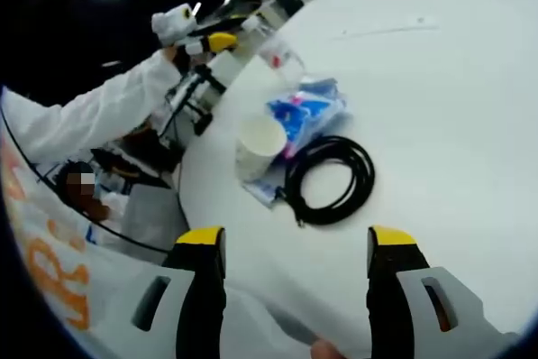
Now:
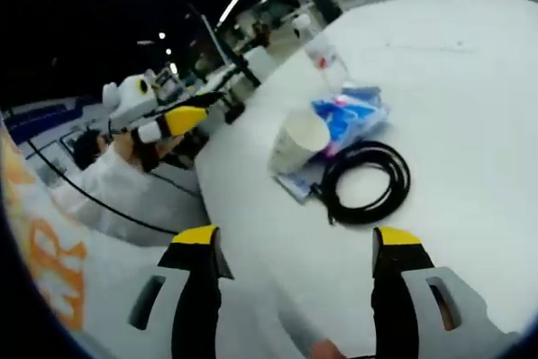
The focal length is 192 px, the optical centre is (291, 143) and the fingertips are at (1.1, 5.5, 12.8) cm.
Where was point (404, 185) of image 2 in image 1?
[368, 177]
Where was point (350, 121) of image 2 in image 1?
[304, 119]
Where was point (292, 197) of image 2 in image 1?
[260, 203]
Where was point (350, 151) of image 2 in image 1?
[310, 149]
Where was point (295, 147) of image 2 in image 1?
[251, 155]
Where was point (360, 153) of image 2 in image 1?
[320, 150]
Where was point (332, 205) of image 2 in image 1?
[299, 206]
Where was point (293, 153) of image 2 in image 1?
[250, 161]
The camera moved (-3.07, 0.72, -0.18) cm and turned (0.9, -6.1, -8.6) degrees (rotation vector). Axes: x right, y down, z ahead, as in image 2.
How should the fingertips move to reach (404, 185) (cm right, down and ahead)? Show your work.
In image 1: (368, 177)
Lens distortion: too large to triangulate
Depth by eye ≈ 18.2 cm
Right of the camera ≈ 12.5 cm
Down from the camera ≈ 4.6 cm
Offset = (right, down, depth) - fingertips = (12.5, 4.6, 18.2) - (1.1, 5.5, 12.8) = (11.4, -0.9, 5.4) cm
Between the fingers? no
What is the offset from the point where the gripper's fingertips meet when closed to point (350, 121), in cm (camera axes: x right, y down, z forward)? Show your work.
In image 1: (304, 119)
Lens distortion: too large to triangulate
Depth by eye ≈ 23.9 cm
Right of the camera ≈ 7.6 cm
Down from the camera ≈ -2.9 cm
Offset = (right, down, depth) - fingertips = (7.6, -2.9, 23.9) - (1.1, 5.5, 12.8) = (6.5, -8.4, 11.1) cm
Between the fingers? no
